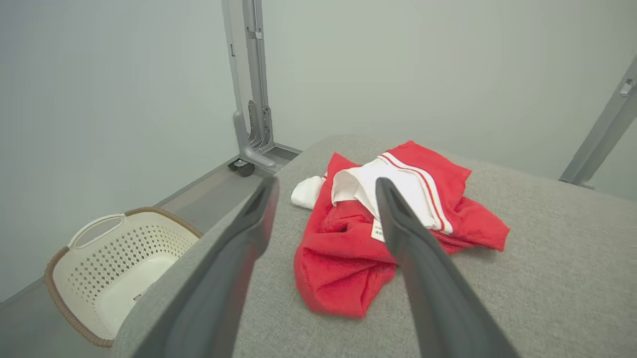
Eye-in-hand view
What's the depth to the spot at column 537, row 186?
About 35.6 centimeters from the camera.
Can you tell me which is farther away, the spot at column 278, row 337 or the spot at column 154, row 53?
The spot at column 154, row 53, it's more distant.
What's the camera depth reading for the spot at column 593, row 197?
I'd estimate 34.3 centimeters.
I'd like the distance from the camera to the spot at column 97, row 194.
Approximately 54.9 centimeters.
